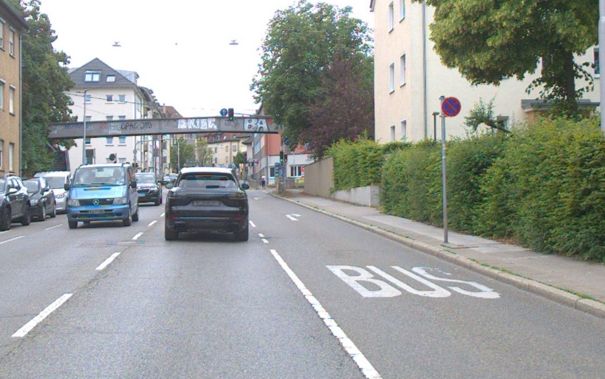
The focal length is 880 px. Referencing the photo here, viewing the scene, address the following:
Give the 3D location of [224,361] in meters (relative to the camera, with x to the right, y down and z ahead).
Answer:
(-0.63, 1.33, 7.12)

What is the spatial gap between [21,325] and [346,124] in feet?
146

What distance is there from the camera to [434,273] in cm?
1438

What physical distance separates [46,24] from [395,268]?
44509mm

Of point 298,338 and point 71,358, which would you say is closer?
point 71,358

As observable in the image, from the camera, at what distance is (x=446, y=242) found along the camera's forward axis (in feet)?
60.6

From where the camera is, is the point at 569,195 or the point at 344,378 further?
the point at 569,195

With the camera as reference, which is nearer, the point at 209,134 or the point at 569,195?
the point at 569,195

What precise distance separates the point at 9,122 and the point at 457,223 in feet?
95.2

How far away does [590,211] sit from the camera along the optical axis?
14.6 meters

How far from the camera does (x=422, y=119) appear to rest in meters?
39.8

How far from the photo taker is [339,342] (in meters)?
8.18

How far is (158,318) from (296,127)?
4921 centimetres

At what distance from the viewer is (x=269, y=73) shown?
6482 cm

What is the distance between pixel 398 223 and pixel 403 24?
709 inches

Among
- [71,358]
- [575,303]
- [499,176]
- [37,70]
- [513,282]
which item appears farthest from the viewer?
[37,70]

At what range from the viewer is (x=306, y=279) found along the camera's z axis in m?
13.2

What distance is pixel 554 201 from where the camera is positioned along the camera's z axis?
15830mm

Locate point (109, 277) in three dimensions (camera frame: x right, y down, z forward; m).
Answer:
(-2.90, 1.26, 13.05)

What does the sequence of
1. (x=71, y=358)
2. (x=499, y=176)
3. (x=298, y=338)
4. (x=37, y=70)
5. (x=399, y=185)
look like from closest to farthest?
(x=71, y=358) → (x=298, y=338) → (x=499, y=176) → (x=399, y=185) → (x=37, y=70)

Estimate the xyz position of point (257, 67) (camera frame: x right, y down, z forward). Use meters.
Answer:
(-3.32, -8.57, 64.92)

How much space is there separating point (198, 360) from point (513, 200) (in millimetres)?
11992

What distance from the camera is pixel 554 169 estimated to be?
1584cm
